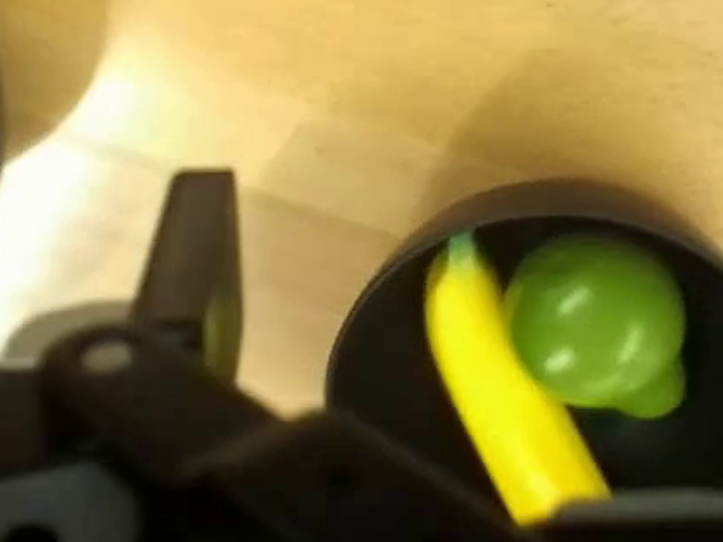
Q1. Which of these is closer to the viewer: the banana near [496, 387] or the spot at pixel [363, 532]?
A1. spot at pixel [363, 532]

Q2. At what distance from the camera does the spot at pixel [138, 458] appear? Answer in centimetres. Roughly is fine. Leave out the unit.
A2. 10

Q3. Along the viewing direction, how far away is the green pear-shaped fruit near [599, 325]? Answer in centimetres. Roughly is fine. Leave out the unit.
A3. 44

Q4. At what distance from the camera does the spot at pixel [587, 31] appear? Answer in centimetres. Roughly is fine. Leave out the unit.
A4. 44

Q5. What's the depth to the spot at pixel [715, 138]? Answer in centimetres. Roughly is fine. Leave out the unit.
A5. 45

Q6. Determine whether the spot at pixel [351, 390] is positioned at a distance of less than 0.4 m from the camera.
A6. no

